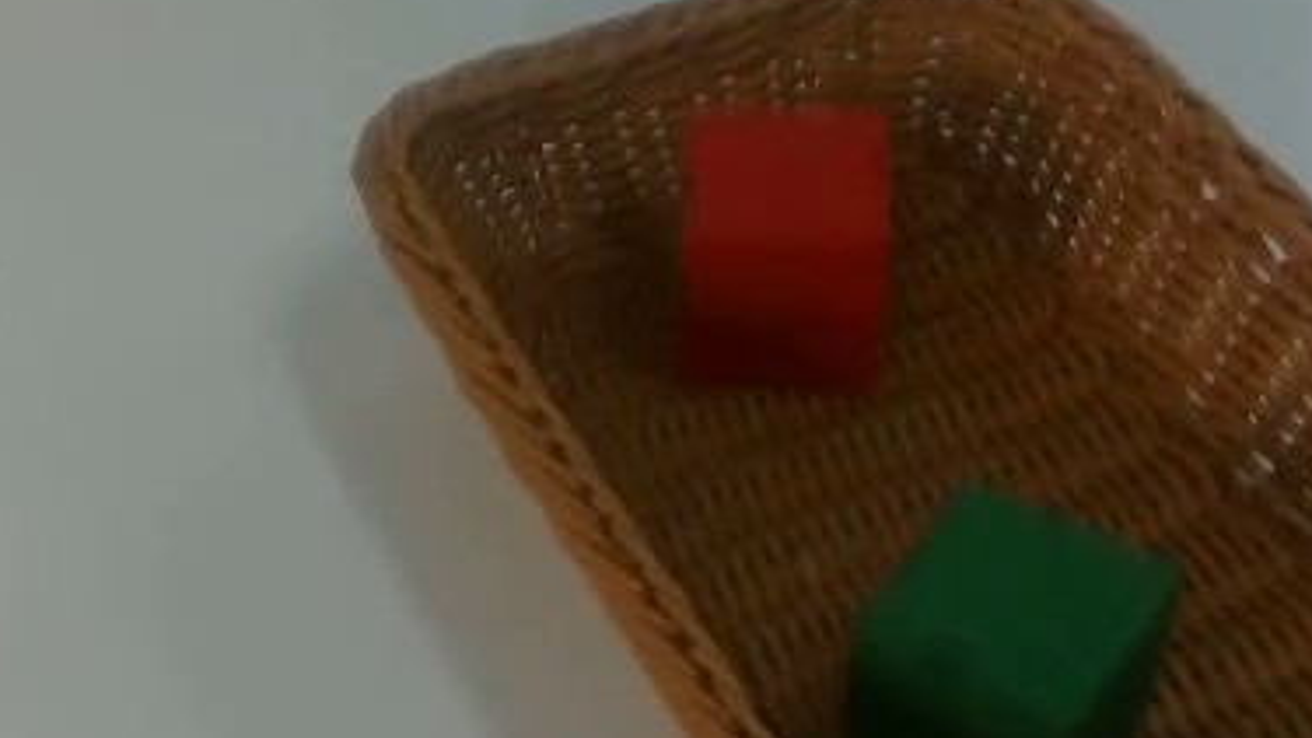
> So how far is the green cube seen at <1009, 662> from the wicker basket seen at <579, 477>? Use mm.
100 mm
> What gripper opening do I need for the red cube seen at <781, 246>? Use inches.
2.0 in
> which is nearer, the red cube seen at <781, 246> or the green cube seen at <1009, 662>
The green cube
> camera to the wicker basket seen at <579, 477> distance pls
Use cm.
45.9 cm
